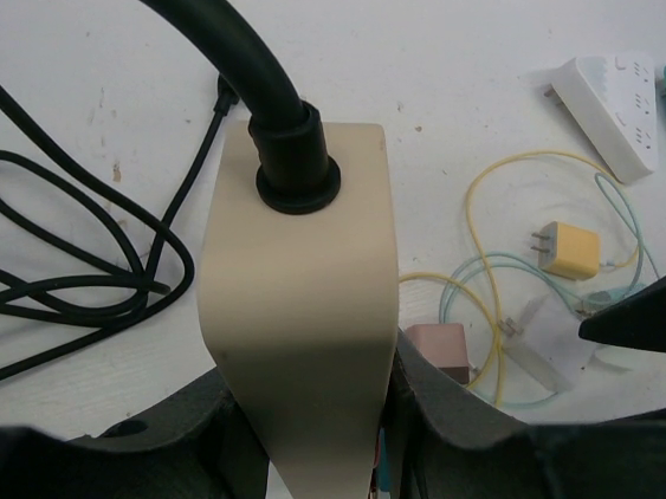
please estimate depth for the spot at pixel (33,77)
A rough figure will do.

Roughly 14 in from the viewpoint.

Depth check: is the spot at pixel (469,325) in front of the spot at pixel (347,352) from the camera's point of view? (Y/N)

N.

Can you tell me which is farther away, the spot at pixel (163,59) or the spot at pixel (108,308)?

Probably the spot at pixel (163,59).

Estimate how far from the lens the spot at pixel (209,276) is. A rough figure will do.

3 in or so.

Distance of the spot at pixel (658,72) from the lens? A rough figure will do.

Estimated at 20 in.

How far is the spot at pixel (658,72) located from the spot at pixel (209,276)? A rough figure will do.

They're about 25 in apart.

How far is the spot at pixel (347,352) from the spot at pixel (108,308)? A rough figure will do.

Roughly 11 in in a straight line.

